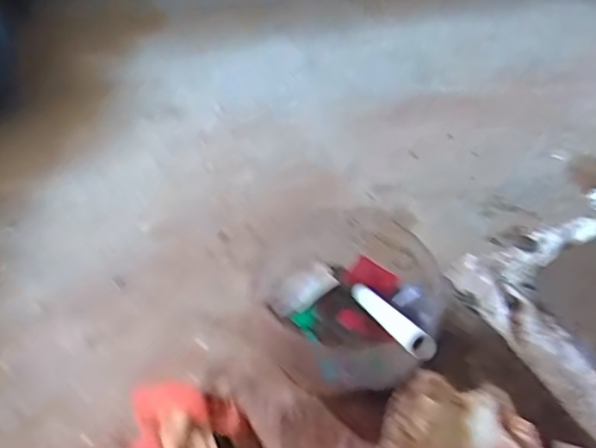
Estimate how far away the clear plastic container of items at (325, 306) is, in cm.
74.2
